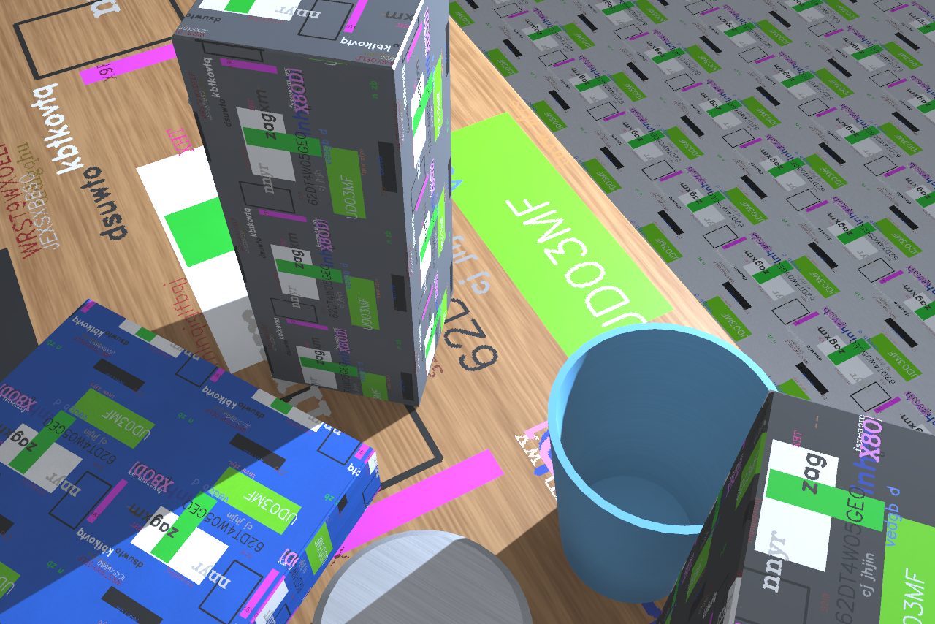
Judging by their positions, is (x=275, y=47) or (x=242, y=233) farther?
(x=242, y=233)

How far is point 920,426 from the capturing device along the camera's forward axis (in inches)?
56.91

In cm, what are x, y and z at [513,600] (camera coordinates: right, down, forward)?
(1.8, 11.1, 35.7)

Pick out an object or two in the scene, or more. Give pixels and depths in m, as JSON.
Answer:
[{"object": "cup", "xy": [646, 450], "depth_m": 0.408}]

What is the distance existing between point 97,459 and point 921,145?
1.82 m

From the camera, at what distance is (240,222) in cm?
36.7

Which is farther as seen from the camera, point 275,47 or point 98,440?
point 98,440

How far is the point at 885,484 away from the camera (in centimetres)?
18.9

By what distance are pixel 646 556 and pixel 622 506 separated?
0.274ft

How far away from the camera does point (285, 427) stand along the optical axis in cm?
40.2

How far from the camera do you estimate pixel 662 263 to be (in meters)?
0.51

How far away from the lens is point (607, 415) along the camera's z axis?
15.27 inches

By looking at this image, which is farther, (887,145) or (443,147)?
(887,145)

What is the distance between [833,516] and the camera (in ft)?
0.60

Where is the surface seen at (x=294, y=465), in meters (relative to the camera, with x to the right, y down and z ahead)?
(-0.073, 0.065, 0.391)

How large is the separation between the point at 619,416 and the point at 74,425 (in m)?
0.23

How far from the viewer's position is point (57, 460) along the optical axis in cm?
39.2

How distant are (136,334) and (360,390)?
0.11 meters
